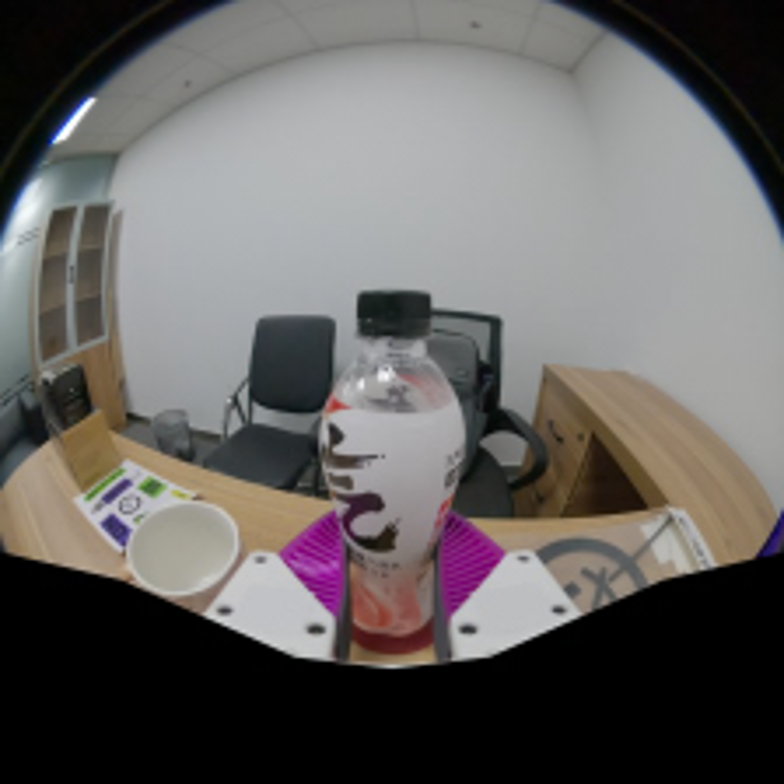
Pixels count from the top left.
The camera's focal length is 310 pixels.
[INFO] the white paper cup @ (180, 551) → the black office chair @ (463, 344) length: 79.4 cm.
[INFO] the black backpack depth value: 83.8 cm.
